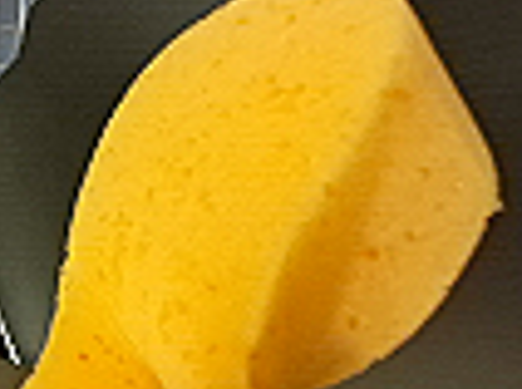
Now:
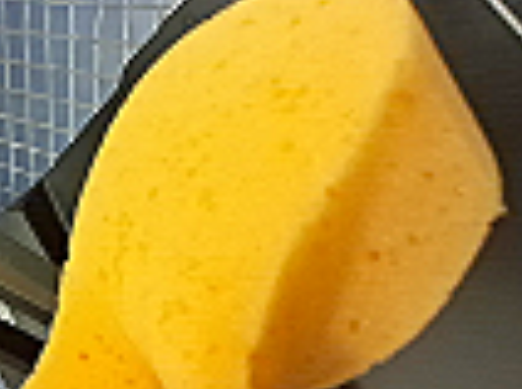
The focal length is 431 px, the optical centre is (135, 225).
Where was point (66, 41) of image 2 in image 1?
out of view
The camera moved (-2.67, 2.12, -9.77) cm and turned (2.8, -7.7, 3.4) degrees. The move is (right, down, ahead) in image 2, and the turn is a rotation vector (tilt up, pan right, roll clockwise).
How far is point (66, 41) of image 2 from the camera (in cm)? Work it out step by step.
Same point in image 1: out of view, so can't triangulate
Estimated depth ≈ 72.2 cm
